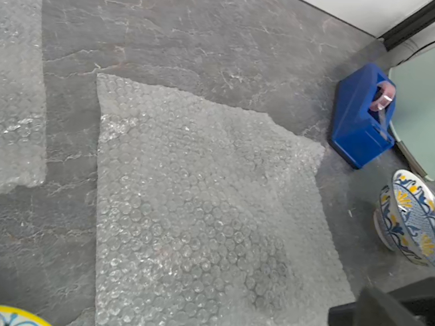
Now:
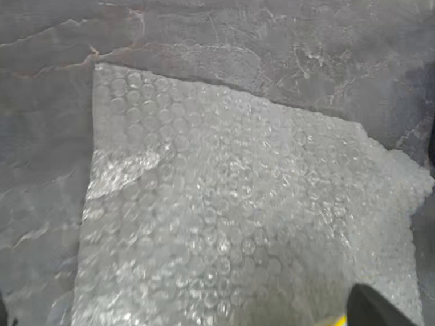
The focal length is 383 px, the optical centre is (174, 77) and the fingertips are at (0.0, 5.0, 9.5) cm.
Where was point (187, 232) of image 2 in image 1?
[160, 163]
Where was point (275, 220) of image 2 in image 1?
[214, 163]
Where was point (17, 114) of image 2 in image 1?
[59, 95]
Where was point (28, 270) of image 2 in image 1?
[72, 174]
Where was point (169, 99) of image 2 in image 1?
[142, 93]
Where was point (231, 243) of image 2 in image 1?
[188, 172]
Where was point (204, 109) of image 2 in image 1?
[164, 99]
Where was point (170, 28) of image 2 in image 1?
[140, 56]
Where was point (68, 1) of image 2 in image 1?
[81, 40]
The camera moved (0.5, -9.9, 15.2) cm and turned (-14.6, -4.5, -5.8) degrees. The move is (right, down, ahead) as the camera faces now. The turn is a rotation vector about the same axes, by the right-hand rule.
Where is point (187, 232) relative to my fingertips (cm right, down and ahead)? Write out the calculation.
Same point in image 1: (160, 163)
Lens distortion: small
Corrected for the turn = (160, 163) rotated by (14.6, 4.5, 5.8) degrees = (187, 64)
Shift in y = 64 - 232 = -168 px
Pixels from centre = 64 - 77 = -13 px
Depth = (focal length * move down - pixels from centre * move ahead) / shift = (383 * (-9.9) - (-13) * 15.2) / (-168) = (-3791.7 - (-197.6)) / (-168) = -3594.1 / (-168) = 21.4 cm
Right of the camera: about 0.7 cm
Down from the camera: about 8.1 cm
Offset = (right, down, depth) - fingertips = (0.7, 8.1, 21.4) - (0.0, 5.0, 9.5) = (0.7, 3.1, 11.9) cm
If I closed now, would that point be between the fingertips? no
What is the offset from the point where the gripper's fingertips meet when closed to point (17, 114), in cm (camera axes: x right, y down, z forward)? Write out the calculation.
Same point in image 1: (59, 95)
Lens distortion: small
Corrected for the turn = (59, 95) rotated by (14.6, 4.5, 5.8) degrees = (93, -13)
Shift in y = -13 - 114 = -127 px
Pixels from centre = -13 - 77 = -90 px
Depth = (focal length * move down - pixels from centre * move ahead) / shift = (383 * (-9.9) - (-90) * 15.2) / (-127) = (-3791.7 - (-1368)) / (-127) = -2423.7 / (-127) = 19.1 cm
Right of the camera = (x - centre x) * depth / focal length = (17 - 174) * 19.1 / 383 = -7.8 cm
Down from the camera = (y - centre y) * depth / focal length = (114 - 77) * 19.1 / 383 = 1.8 cm
Offset = (right, down, depth) - fingertips = (-7.8, 1.8, 19.1) - (0.0, 5.0, 9.5) = (-7.8, -3.2, 9.6) cm
If I closed now, would that point be between the fingertips? no
